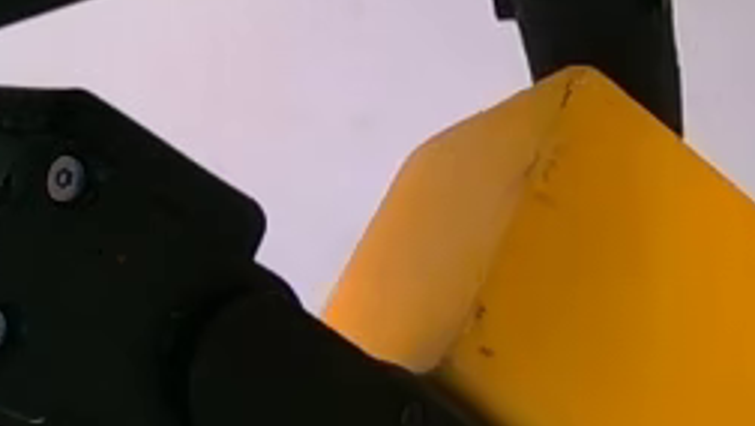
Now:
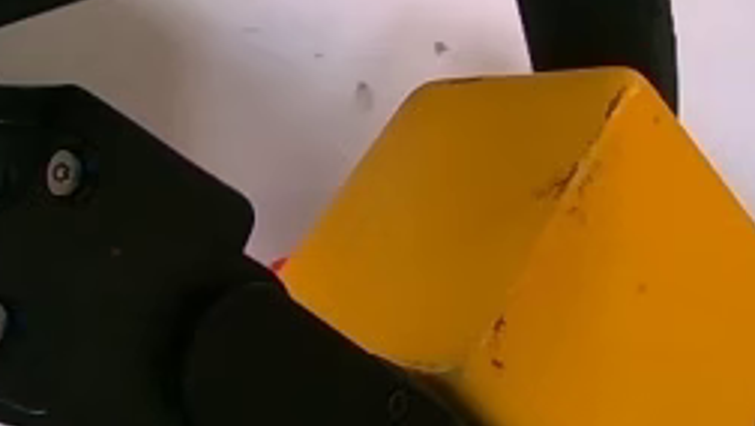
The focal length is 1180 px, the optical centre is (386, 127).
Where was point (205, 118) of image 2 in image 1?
out of view
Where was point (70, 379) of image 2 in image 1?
on the gripper
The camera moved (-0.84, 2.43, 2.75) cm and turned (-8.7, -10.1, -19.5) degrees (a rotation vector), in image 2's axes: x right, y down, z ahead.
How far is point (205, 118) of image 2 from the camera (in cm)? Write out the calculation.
Match in image 1: out of view, so can't triangulate
Depth by eye ≈ 25.0 cm
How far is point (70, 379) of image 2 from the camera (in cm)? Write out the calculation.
Match in image 1: it moves with the camera, so can't triangulate
Depth by eye ≈ 9.2 cm
